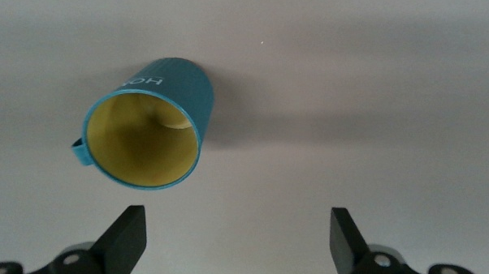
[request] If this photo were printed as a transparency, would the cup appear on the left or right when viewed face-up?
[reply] left
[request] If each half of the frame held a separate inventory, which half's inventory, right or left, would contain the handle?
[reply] left
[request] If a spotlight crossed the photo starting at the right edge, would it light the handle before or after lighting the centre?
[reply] after
